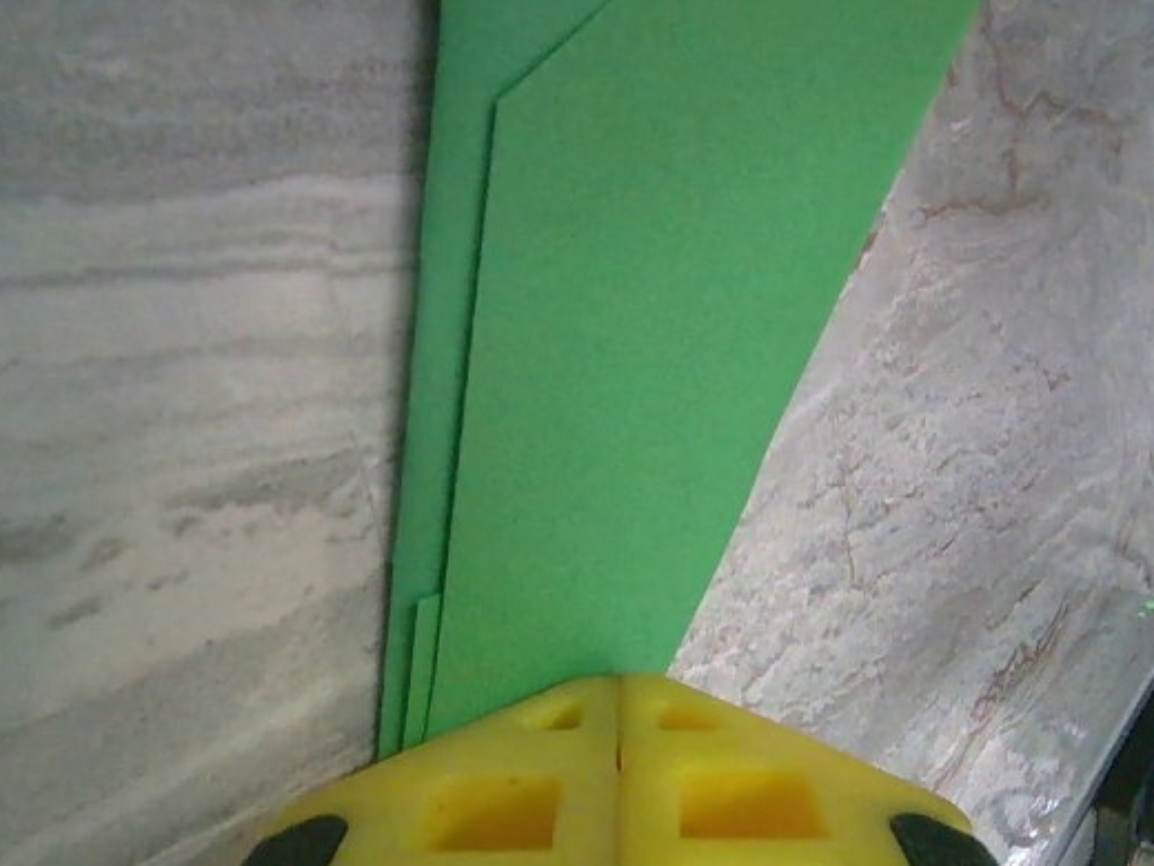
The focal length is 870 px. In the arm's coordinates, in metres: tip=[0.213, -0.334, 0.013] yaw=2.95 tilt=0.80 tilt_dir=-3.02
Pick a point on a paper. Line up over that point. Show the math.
Paper: pixel (693, 165)
Going straight down, the gripper lands at: (594, 716)
Gap right in the picture ≈ 0.008 m
Gap up in the picture ≈ 0.058 m
Picture right, in the arm's axes = (cos(yaw), sin(yaw)) = (cos(2.95), sin(2.95)) = (-0.982, 0.190)
Picture up, in the arm's axes = (-sin(yaw), cos(yaw)) = (-0.190, -0.982)
Move = gap right × picture right + gap up × picture up = 0.008 × (-0.982, 0.190) + 0.058 × (-0.190, -0.982) = (-0.019, -0.055) m
New position = tip + move = (0.213, -0.334) + (-0.019, -0.055) = (0.194, -0.389) m
Length of the move = √((-0.019)² + (-0.055)²) = 0.058 m
Lined up to begin with (within 0.02 m)? 0.058 ≥ 0.02, so no
